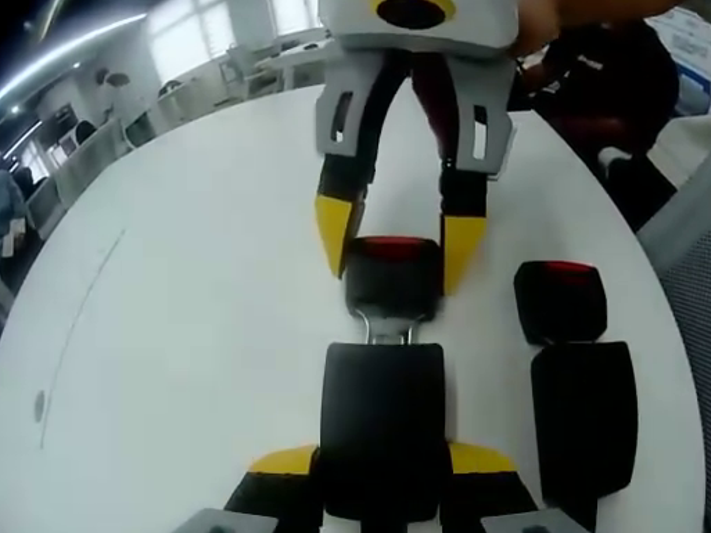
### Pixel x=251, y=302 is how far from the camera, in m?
0.185 metres

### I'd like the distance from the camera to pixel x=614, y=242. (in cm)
17.6 centimetres

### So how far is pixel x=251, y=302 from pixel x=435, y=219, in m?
0.143 metres

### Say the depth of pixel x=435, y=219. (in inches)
8.3 inches

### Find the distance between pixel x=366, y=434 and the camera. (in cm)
9.0 centimetres

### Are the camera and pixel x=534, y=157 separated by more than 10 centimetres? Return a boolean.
true

